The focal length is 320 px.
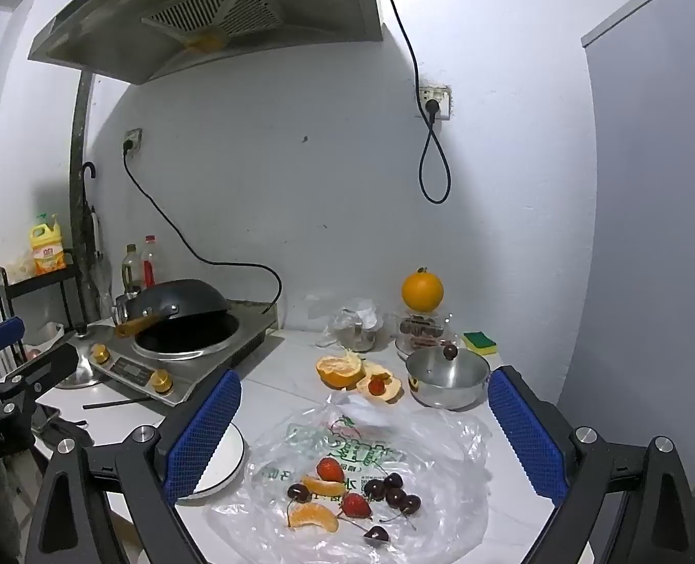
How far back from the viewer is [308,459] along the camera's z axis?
42.4cm

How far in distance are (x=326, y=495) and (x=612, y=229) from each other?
674 mm

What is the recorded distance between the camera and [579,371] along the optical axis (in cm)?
54.6

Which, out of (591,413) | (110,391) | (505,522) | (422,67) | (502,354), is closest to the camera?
(505,522)

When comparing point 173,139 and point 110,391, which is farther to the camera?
point 173,139

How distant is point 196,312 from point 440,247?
63.0cm

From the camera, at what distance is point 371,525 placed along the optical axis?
30.8 cm

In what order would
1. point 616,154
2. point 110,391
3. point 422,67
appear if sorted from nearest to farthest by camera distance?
1. point 616,154
2. point 110,391
3. point 422,67

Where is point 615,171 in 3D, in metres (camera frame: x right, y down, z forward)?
(0.512, -0.213, 0.417)

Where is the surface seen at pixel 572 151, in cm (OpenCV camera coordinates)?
(61.7, -36.1, 65.6)

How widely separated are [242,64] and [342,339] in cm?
85.7

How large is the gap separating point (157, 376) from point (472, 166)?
2.761 ft

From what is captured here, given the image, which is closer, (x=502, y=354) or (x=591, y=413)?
(x=591, y=413)

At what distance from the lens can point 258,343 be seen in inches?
30.33

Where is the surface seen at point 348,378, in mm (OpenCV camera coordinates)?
(0, 190, 604)

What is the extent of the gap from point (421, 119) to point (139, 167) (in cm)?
94.3

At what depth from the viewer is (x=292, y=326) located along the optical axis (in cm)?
91.9

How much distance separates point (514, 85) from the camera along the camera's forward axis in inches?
25.30

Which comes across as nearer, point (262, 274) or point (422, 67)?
point (422, 67)

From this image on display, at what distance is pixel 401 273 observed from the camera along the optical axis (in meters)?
0.82

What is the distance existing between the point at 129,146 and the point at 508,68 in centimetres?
124.3

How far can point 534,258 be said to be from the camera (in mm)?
751

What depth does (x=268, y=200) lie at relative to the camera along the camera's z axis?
839 millimetres
